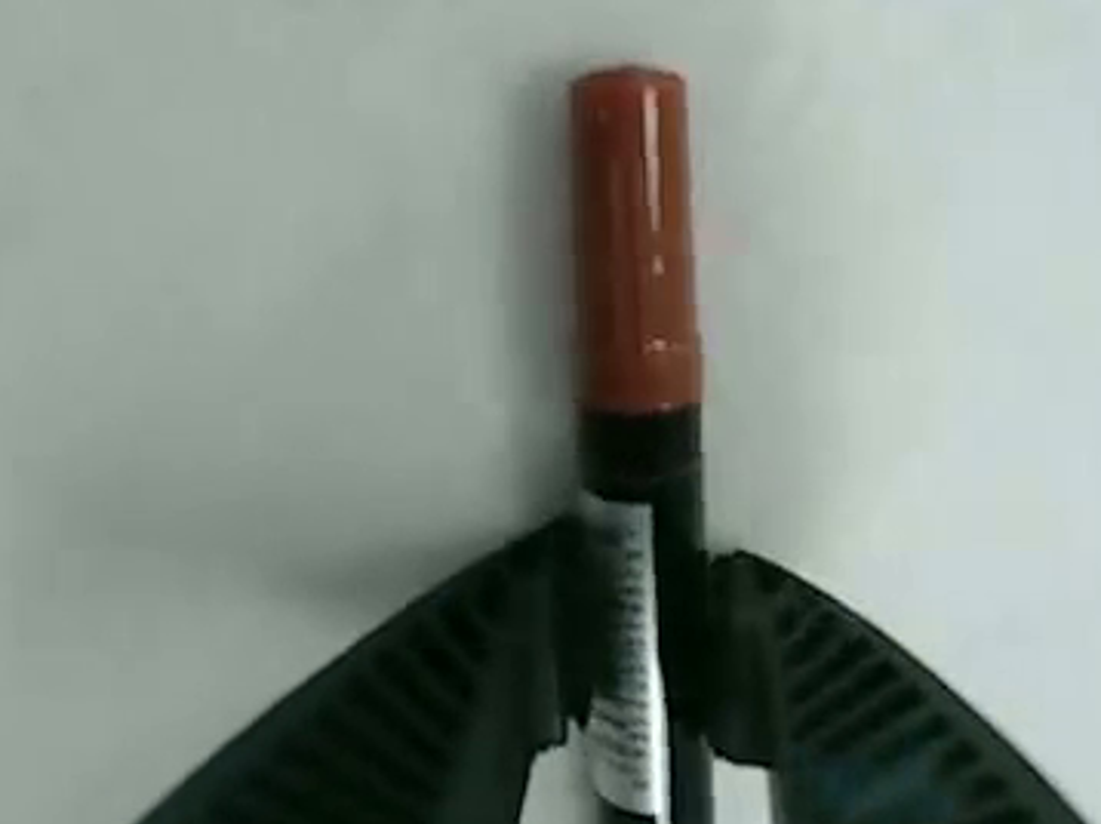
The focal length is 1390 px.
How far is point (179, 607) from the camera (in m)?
0.153
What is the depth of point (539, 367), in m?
0.150
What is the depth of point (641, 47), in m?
0.140
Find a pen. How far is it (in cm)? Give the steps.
Position in the image: (628, 247)
Endpoints: (591, 581), (704, 578)
Apparent size = sqrt((704 - 591)^2 + (581 - 578)^2) = 113 px
Physical size: about 1.1 cm
Depth = focal length * physical size / apparent size = 1390 * 1.1 / 113 = 13.5 cm
